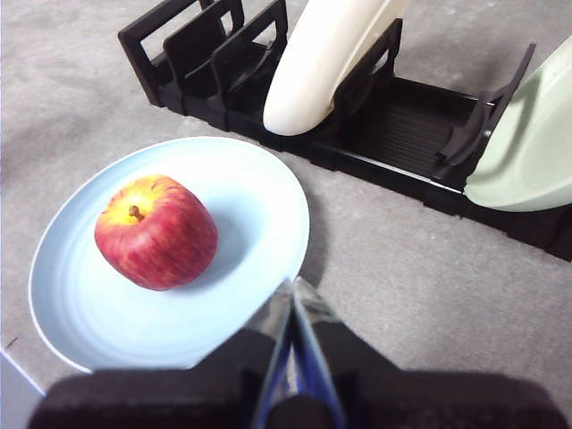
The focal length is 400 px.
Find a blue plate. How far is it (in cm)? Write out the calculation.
Position in the image: (96, 319)
Edges: (51, 348), (278, 159)
Span in pixels = √((278 - 51)² + (348 - 159)²) = 295 px
Actual span ≈ 19.8 cm
Distance from the camera = focal length × actual span / span in pixels = 400 × 19.8 / 295 = 26.8 cm
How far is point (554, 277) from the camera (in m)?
0.26
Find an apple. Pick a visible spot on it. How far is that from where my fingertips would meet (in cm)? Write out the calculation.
Where the fingertips would meet: pixel (292, 291), depth ≈ 13.4 cm
Apple: pixel (155, 231), depth ≈ 23.2 cm
Forward = object depth - fingertip depth = 23.2 - 13.4 = 9.8 cm
Right of the fingertips ≈ -7.9 cm
Down from the fingertips ≈ -1.5 cm
Straight-line distance = √(forward² + right² + down²) = √(9.8² + (-7.9)² + (-1.5)²) = 12.7 cm
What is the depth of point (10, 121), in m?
0.44
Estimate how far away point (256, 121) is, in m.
0.35
